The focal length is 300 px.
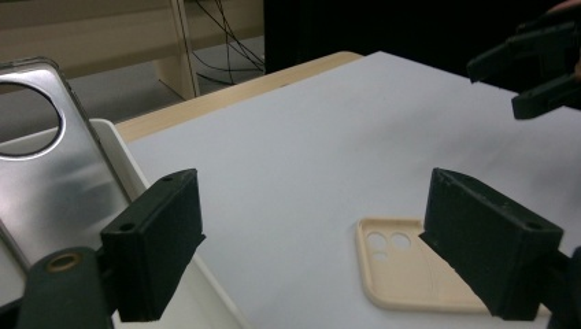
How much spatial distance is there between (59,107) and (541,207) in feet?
1.465

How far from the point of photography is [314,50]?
1.499 m

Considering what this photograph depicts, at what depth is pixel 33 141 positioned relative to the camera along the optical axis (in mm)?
217

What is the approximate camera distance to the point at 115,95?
6.436 feet

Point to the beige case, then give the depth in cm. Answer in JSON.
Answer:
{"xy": [404, 272], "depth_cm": 24.1}

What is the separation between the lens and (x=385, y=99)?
0.482 meters

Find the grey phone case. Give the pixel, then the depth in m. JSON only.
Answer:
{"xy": [48, 185], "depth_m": 0.217}

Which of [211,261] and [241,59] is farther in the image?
[241,59]

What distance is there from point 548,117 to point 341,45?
3.597 ft

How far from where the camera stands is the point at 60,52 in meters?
1.301

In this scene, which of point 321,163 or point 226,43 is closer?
point 321,163

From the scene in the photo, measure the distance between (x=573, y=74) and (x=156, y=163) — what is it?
40.0 centimetres

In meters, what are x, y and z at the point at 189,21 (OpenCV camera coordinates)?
(-0.528, -0.756, 1.557)

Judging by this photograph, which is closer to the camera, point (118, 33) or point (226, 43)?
point (118, 33)

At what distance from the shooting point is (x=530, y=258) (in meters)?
0.064

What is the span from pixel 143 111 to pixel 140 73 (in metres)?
0.618

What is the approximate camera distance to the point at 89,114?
1764 millimetres

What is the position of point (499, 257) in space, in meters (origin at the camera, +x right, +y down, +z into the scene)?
(0.050, 0.022, 0.070)

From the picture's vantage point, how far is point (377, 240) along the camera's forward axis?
0.873 ft
